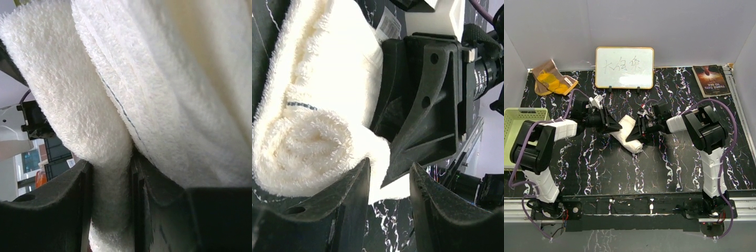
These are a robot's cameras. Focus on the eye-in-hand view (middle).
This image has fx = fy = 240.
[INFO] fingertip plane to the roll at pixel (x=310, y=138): 6 mm
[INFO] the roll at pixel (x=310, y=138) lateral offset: Left by 45 mm
